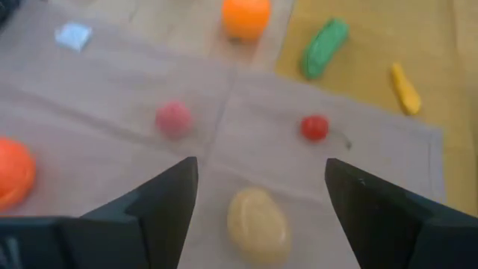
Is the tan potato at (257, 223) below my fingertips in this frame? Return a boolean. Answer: true
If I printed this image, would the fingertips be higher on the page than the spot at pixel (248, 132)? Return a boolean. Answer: false
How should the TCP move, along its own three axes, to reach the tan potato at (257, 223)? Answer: right: 0.2 centimeters; down: 6.0 centimeters; forward: 3.7 centimeters
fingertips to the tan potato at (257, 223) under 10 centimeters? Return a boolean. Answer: true
